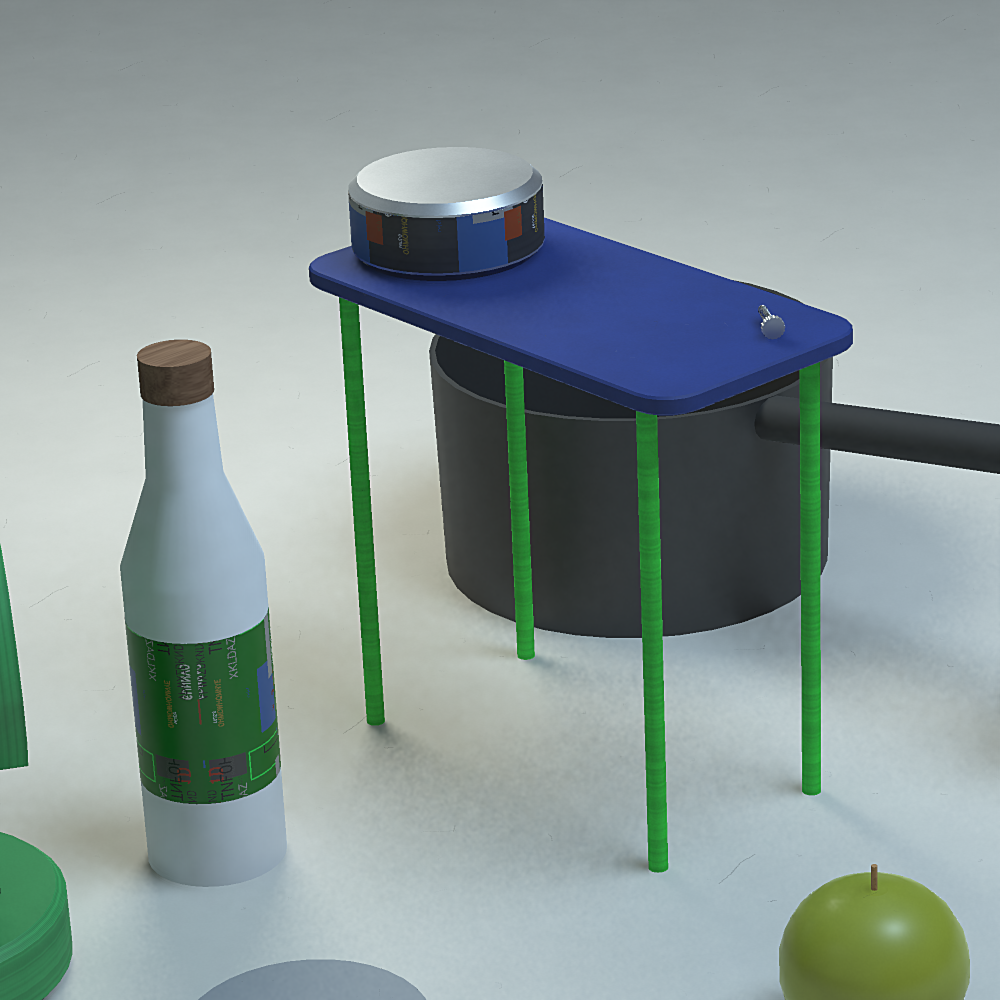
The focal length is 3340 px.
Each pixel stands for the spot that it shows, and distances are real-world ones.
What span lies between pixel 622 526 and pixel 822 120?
2.687 feet

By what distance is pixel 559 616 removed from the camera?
161.8cm

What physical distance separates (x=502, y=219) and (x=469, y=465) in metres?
0.217

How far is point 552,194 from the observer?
87.34 inches

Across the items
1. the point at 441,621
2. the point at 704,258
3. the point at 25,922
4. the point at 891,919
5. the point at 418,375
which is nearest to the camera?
the point at 891,919

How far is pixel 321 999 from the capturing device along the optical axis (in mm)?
1324

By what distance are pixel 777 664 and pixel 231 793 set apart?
307mm

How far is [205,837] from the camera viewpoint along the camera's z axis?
1.405 meters

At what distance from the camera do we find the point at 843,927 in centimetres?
124.8

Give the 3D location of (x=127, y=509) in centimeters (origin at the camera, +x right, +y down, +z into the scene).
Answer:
(-19.8, 0.5, 177.8)

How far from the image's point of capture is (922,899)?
1260mm

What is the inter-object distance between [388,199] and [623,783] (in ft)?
0.915

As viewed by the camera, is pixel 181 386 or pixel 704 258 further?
pixel 704 258

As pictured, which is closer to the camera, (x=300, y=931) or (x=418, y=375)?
(x=300, y=931)

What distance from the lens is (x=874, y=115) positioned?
7.693ft

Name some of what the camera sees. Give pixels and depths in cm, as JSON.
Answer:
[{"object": "bolt", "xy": [771, 324], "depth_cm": 135.5}]

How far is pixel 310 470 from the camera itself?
5.955 feet

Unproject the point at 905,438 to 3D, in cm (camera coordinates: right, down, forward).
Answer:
(18.3, -2.8, 150.5)
